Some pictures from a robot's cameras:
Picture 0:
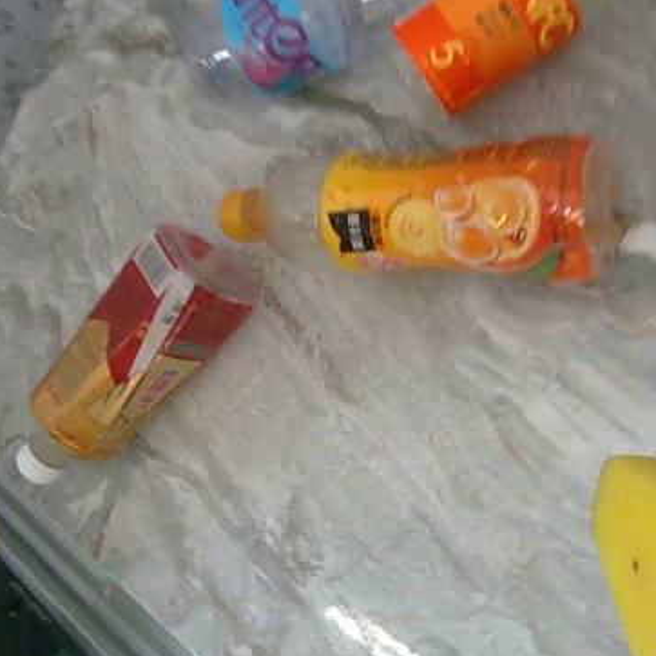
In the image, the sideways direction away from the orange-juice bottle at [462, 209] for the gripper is left.
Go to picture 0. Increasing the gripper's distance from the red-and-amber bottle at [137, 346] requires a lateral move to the right.
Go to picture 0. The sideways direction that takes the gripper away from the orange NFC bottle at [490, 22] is left.
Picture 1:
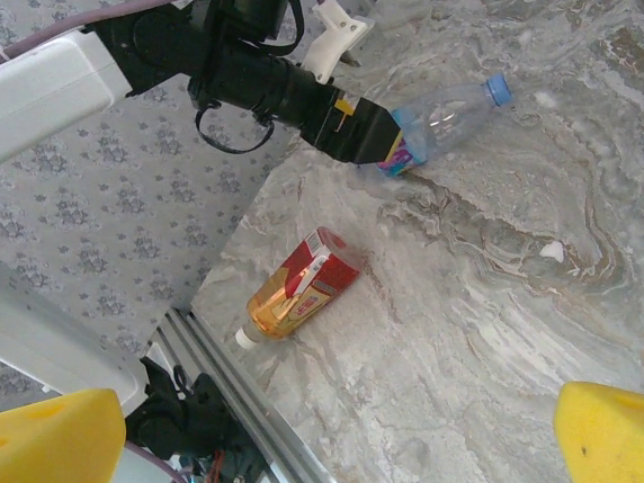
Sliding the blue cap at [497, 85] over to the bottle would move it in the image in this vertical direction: down.
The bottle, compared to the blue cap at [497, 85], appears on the left side in the image.
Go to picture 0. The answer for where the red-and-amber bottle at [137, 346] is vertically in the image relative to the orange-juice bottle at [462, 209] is down.
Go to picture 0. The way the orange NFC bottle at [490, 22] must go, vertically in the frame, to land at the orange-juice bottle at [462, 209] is down.
